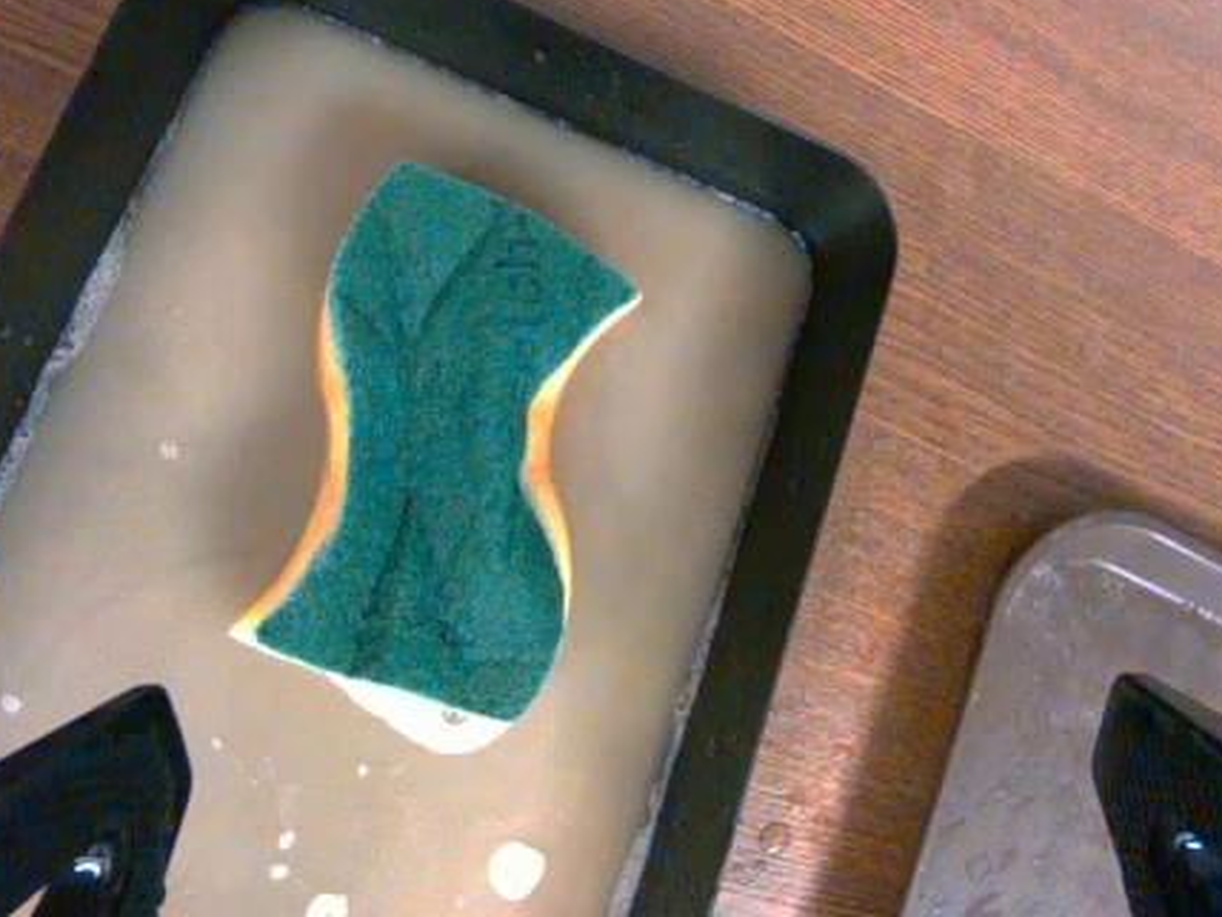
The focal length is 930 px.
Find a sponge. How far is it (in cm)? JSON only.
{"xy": [441, 449], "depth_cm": 21.1}
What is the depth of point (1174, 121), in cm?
33.0
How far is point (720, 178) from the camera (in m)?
0.265
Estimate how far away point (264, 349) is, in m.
0.231
